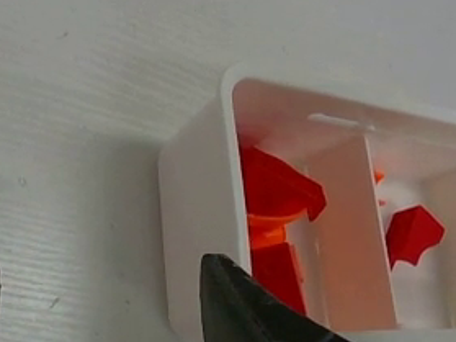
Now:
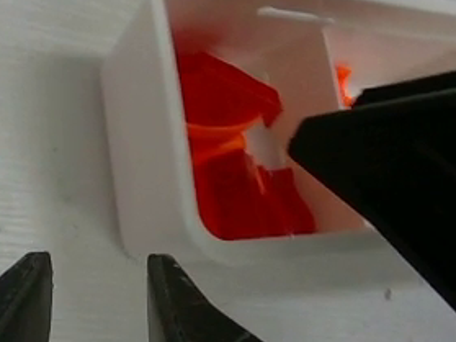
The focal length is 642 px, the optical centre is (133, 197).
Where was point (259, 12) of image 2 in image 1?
[310, 117]
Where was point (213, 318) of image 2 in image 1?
on the gripper
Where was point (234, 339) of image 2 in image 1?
on the gripper
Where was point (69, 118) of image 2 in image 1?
[126, 198]
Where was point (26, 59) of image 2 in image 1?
[92, 141]
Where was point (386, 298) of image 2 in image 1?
out of view
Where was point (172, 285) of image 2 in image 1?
on the gripper
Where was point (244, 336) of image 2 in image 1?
on the gripper
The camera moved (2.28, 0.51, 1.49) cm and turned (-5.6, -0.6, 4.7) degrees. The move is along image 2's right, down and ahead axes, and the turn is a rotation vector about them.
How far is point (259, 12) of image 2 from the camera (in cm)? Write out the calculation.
In image 1: (310, 117)
Lens distortion: small
With the camera's turn undone = (310, 117) rotated by (5.6, 0.6, -4.7) degrees = (311, 37)
Shift in x = 311 - 259 = 52 px
Pixels from centre = 311 - 133 = 178 px
Depth = (focal length * move right - pixels from centre * move ahead) / shift = (642 * 2.28 - 178 * 1.49) / 52 = (1463.76 - 265.22) / 52 = 1198.54 / 52 = 23.0 cm
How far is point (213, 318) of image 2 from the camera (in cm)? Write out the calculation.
In image 1: it moves with the camera, so can't triangulate
Estimated depth ≈ 10.2 cm
